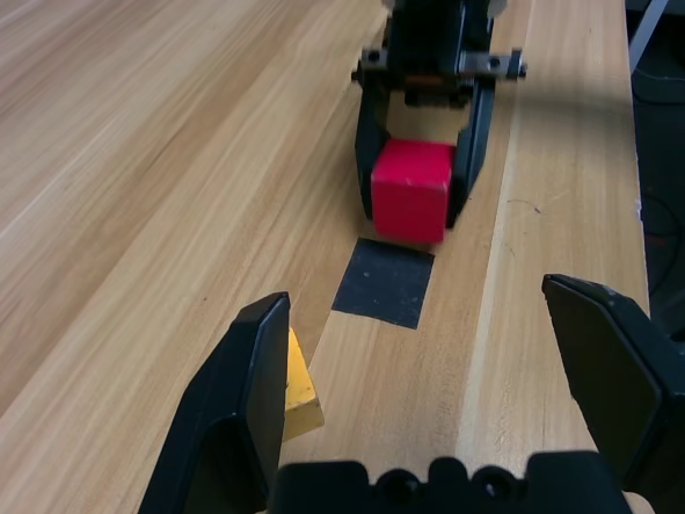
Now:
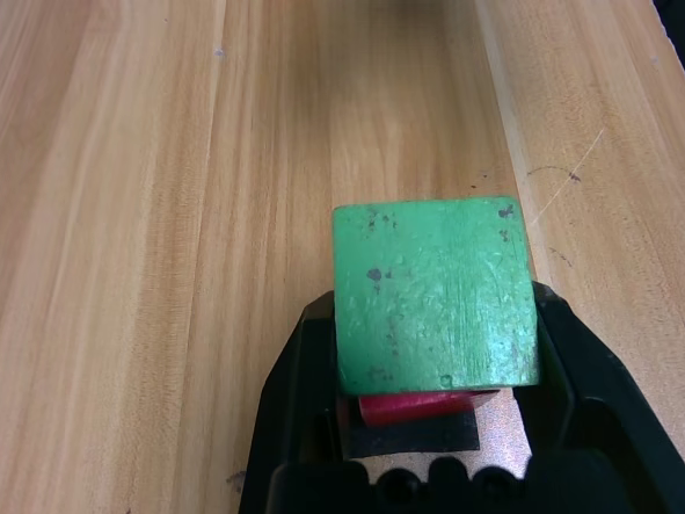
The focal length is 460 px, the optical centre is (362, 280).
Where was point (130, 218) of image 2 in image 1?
[259, 162]
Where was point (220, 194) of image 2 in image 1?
[315, 164]
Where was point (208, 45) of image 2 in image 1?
[337, 86]
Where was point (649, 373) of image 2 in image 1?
[538, 322]
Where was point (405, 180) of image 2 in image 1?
hidden
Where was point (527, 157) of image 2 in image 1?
[511, 193]
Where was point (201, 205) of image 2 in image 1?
[302, 166]
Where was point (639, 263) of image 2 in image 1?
[558, 266]
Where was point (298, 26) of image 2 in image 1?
hidden
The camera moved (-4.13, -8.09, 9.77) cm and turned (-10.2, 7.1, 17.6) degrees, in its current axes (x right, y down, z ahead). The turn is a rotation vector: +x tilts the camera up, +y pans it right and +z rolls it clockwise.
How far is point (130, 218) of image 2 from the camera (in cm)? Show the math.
Same point in image 1: (259, 162)
Lens distortion: small
Corrected for the turn = (259, 162) rotated by (10.2, -7.1, -17.6) degrees = (142, 115)
Disparity in y = 115 - 218 = -103 px
Pixels from centre = 115 - 280 = -165 px
Depth = (focal length * move down - pixels from centre * move ahead) / disparity = (460 * (-8.09) - (-165) * 9.77) / (-103) = (-3721.4 - (-1612.05)) / (-103) = -2109.35 / (-103) = 20.5 cm
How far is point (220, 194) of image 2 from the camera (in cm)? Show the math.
Same point in image 1: (315, 164)
Lens distortion: small
Corrected for the turn = (315, 164) rotated by (10.2, -7.1, -17.6) degrees = (203, 100)
Disparity in y = 100 - 194 = -94 px
Pixels from centre = 100 - 280 = -180 px
Depth = (focal length * move down - pixels from centre * move ahead) / disparity = (460 * (-8.09) - (-180) * 9.77) / (-94) = (-3721.4 - (-1758.6)) / (-94) = -1962.8 / (-94) = 20.9 cm
